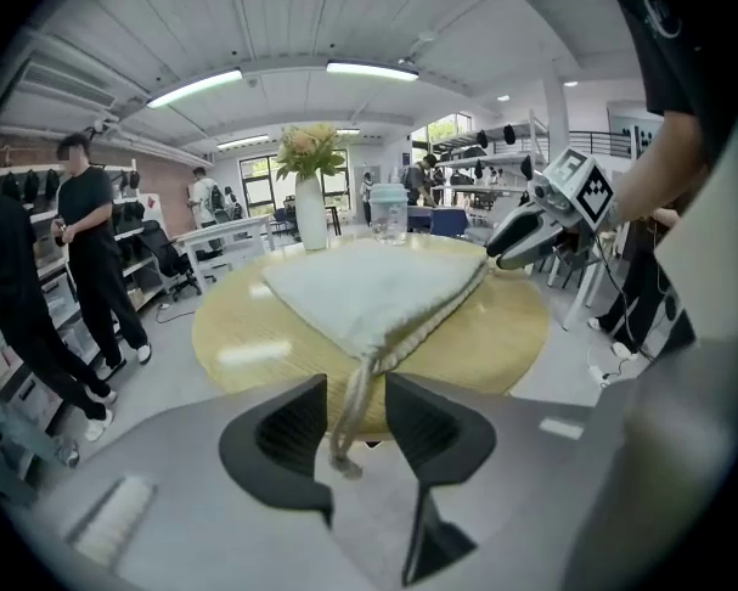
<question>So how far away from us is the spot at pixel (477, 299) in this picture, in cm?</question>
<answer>21.6 cm</answer>
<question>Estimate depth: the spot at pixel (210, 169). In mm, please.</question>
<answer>3570 mm</answer>
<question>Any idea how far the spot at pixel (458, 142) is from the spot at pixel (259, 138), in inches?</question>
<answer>174.0 in</answer>
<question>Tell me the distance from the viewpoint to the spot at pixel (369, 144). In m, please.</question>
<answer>4.561 m</answer>
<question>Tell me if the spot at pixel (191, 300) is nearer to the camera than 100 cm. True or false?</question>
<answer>false</answer>
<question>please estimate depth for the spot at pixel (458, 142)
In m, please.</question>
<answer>2.542 m</answer>
